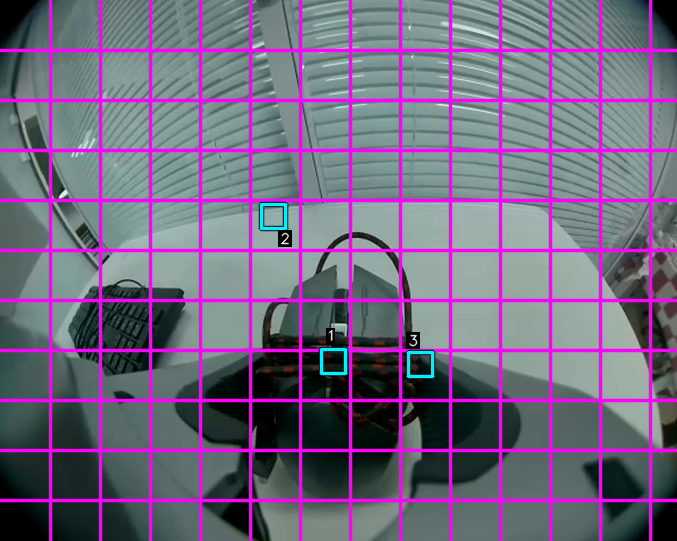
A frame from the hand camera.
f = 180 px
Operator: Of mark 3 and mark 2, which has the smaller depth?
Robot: mark 3
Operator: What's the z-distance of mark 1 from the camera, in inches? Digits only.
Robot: 3.3
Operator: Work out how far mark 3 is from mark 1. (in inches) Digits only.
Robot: 1.9
